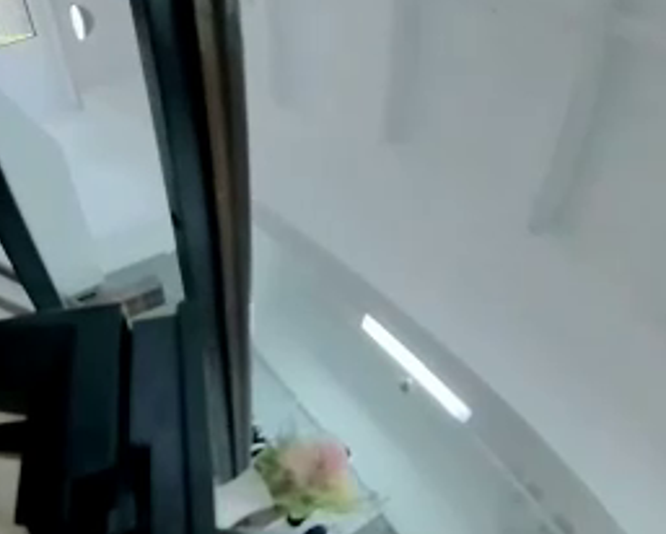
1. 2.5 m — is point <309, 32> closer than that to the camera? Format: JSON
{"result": false}
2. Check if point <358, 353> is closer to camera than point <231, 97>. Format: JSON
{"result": false}
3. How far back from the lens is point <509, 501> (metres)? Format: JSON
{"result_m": 3.51}
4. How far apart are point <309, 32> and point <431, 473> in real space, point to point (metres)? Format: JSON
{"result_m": 4.46}
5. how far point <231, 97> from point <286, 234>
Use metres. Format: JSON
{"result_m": 2.58}
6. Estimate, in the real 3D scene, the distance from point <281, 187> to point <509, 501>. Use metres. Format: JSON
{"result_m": 3.52}
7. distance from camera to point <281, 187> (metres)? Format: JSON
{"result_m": 3.20}
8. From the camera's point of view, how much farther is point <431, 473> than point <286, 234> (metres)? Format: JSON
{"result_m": 0.70}
